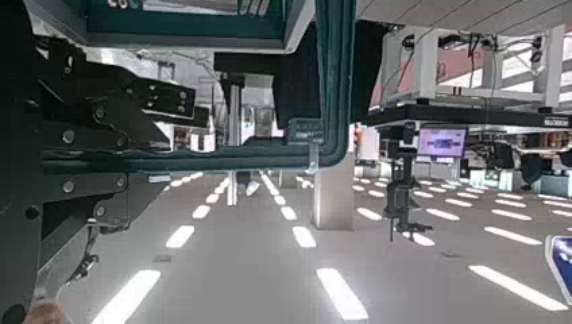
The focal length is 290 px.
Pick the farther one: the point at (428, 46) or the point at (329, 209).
The point at (329, 209).
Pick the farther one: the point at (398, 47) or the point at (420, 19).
The point at (398, 47).
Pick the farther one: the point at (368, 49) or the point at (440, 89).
The point at (368, 49).
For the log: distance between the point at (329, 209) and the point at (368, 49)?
~3.33 m.
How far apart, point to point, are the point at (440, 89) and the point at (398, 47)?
~0.49 m.
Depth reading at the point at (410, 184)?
~2.13 m.
